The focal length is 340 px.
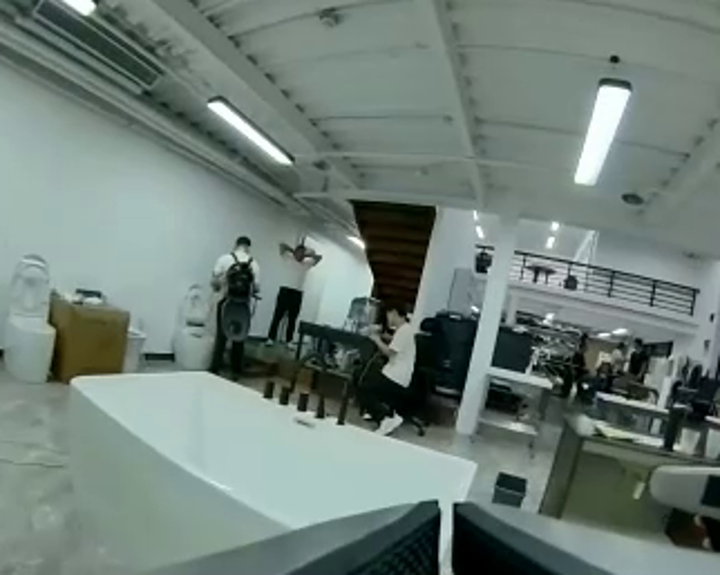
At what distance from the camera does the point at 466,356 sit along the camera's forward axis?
3966 mm

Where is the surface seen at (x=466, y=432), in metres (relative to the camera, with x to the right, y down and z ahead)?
(1.163, 1.650, 3.453)

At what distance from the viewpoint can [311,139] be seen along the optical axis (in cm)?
374.0

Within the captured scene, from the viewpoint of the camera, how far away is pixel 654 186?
255.6cm

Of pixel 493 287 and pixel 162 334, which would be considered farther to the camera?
pixel 162 334

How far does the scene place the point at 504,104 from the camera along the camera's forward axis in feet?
8.053

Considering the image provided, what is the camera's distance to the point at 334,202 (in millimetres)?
5761

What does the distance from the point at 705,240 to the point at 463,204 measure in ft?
9.859

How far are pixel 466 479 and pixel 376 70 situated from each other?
290.5 centimetres

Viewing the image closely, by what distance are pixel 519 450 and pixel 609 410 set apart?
108.0 cm

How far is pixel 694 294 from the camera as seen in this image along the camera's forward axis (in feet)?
15.615

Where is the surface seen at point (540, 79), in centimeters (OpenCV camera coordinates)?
(118.7, -154.2, 203.7)

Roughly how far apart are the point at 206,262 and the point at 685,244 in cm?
617.3

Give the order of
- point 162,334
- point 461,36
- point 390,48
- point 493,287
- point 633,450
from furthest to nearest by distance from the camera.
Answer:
point 162,334 > point 493,287 > point 390,48 > point 461,36 > point 633,450

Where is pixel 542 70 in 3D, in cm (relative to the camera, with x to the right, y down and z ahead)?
(115.5, -155.2, 194.4)

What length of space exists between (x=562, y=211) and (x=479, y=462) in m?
2.990

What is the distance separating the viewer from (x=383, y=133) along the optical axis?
11.599 ft

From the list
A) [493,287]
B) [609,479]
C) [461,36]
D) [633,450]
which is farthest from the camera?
[493,287]

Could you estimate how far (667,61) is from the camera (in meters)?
1.341

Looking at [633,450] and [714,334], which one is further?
[714,334]

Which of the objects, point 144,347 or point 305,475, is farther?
point 144,347

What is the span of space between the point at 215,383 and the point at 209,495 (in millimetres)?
1042

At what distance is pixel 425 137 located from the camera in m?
3.371
